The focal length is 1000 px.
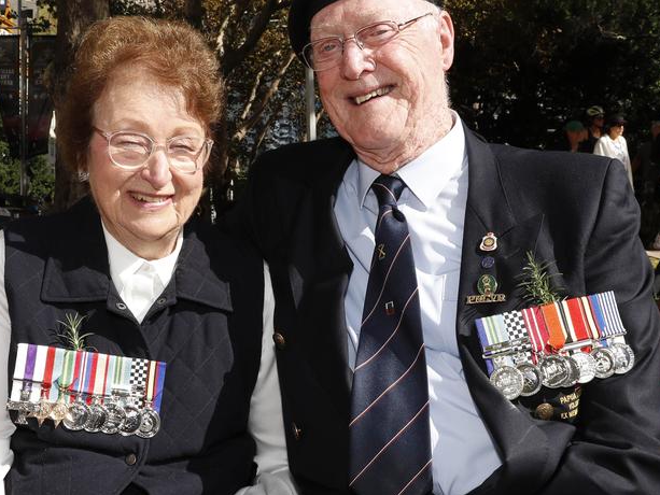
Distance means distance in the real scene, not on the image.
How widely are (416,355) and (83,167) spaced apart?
1044 millimetres

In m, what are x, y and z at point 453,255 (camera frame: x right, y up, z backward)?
(0.30, -0.02, -2.45)

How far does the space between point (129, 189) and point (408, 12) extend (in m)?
0.85

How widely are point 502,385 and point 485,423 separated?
0.09m

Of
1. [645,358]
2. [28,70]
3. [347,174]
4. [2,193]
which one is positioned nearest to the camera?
[645,358]

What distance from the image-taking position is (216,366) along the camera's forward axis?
98.5 inches

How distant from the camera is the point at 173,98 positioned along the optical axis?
2.60m

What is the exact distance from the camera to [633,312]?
2329 mm

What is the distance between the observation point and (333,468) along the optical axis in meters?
2.35

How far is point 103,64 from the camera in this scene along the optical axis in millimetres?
2592

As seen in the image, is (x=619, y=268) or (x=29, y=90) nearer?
(x=619, y=268)

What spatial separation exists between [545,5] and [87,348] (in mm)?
27581

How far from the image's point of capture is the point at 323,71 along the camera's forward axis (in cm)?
264

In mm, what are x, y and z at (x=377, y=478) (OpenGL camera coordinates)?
(108, -528, -2290)

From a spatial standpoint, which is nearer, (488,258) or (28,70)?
(488,258)

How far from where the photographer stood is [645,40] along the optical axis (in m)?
31.2

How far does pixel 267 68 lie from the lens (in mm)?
27445

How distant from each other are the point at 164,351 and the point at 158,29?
865mm

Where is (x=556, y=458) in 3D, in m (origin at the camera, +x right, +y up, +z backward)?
(0.50, -0.46, -2.21)

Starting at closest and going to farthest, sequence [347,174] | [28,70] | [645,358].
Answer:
[645,358] < [347,174] < [28,70]

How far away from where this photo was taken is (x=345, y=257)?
8.09 feet

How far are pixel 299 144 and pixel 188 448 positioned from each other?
0.92 metres

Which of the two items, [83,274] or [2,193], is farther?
[2,193]
